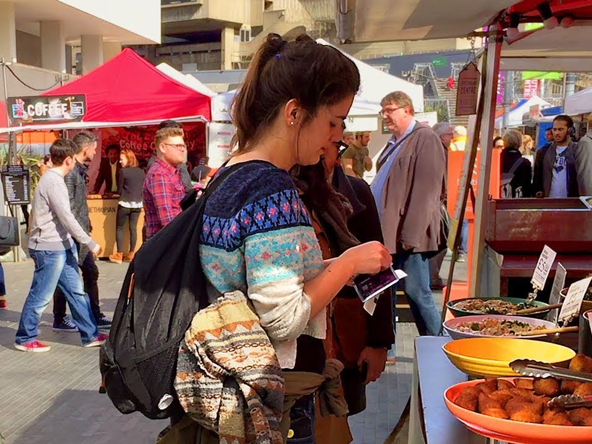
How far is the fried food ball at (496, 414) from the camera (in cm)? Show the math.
Edges: (480, 411), (508, 416)
True size across the line of sight ≈ 5.8 cm
Apparent size = √((508 - 480)² + (416 - 411)²) = 28 px
Focal length ≈ 790 px
Depth = focal length · true size / apparent size = 790 · 5.8 / 28 = 163.6 cm
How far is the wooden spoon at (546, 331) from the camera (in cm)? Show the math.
Edges: (520, 333), (579, 328)
True size across the line of sight ≈ 18.8 cm
Apparent size = √((579 - 520)² + (333 - 328)²) = 59 px
Depth = focal length · true size / apparent size = 790 · 18.8 / 59 = 251.7 cm
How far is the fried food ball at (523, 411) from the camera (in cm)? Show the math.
Edges: (505, 407), (542, 412)
True size across the line of sight ≈ 8.0 cm
Apparent size = √((542 - 505)² + (412 - 407)²) = 37 px
Depth = focal length · true size / apparent size = 790 · 8.0 / 37 = 170.8 cm
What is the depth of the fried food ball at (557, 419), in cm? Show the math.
Edges: (543, 421), (572, 423)
True size across the line of sight ≈ 6.0 cm
Apparent size = √((572 - 543)² + (423 - 421)²) = 29 px
Depth = focal length · true size / apparent size = 790 · 6.0 / 29 = 163.4 cm
